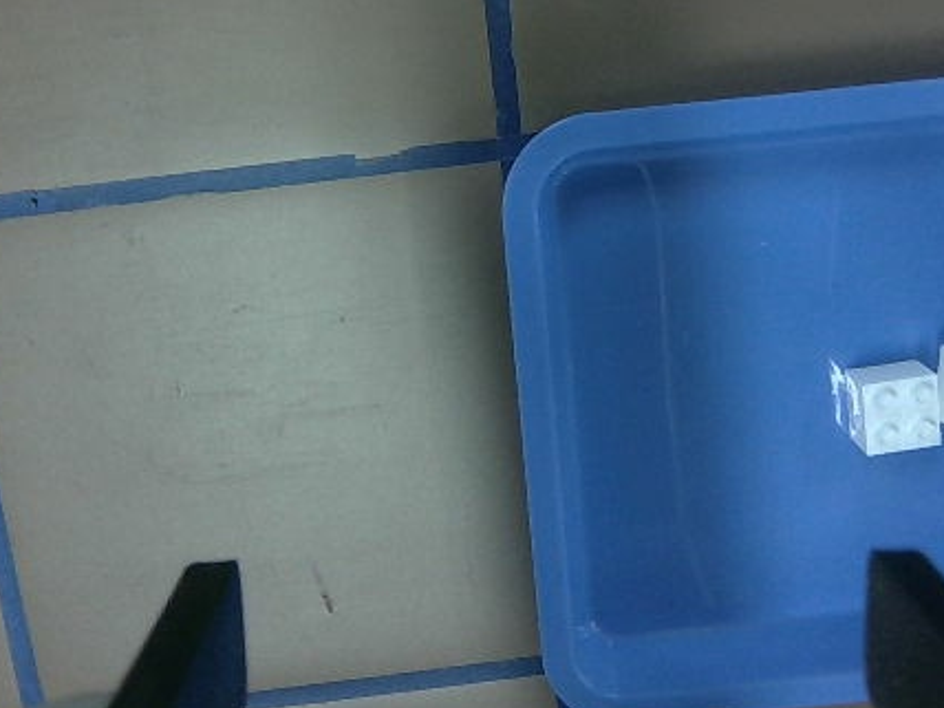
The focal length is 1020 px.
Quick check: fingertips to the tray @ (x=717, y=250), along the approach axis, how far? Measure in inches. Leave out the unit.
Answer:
10.8
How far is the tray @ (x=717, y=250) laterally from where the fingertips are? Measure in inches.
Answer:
right by 3.6
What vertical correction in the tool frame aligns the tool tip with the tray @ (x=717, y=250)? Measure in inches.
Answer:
up by 0.4
